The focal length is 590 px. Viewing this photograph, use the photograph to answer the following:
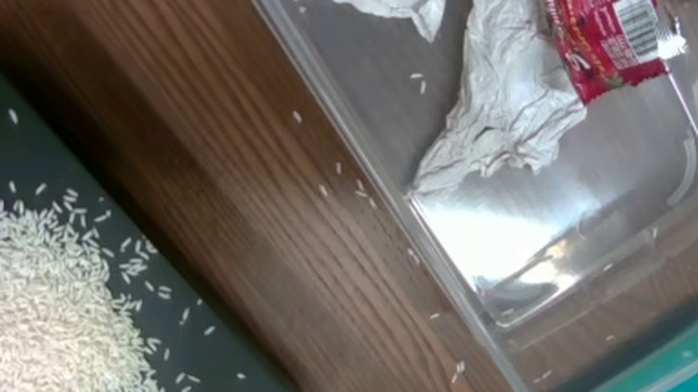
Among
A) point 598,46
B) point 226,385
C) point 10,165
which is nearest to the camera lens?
point 598,46

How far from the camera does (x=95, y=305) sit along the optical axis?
320mm

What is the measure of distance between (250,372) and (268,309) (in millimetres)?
38

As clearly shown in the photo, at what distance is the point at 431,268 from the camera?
330 mm

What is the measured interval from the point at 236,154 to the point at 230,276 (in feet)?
0.22

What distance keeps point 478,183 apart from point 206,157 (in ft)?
0.47

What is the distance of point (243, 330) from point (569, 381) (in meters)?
0.20

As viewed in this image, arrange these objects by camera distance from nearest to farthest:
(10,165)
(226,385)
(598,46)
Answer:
(598,46), (10,165), (226,385)

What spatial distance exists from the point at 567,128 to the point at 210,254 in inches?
8.12

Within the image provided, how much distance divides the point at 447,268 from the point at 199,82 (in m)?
0.16

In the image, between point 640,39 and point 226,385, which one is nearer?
point 640,39

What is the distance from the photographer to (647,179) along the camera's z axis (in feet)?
1.08

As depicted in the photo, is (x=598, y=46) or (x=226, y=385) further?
(x=226, y=385)

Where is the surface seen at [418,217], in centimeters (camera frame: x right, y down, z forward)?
(3.8, 1.2, 32.0)

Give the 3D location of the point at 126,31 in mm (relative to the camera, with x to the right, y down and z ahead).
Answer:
(-109, -81, 308)

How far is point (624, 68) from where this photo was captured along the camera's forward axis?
10.90 inches

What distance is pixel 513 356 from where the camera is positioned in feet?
1.12

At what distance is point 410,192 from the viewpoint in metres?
0.31

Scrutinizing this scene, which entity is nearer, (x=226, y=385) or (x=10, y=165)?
(x=10, y=165)

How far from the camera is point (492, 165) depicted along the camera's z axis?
12.30 inches

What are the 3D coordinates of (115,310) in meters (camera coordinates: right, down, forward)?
(-0.123, 0.061, 0.322)

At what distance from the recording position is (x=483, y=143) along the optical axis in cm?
30.6

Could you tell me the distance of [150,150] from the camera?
316 mm
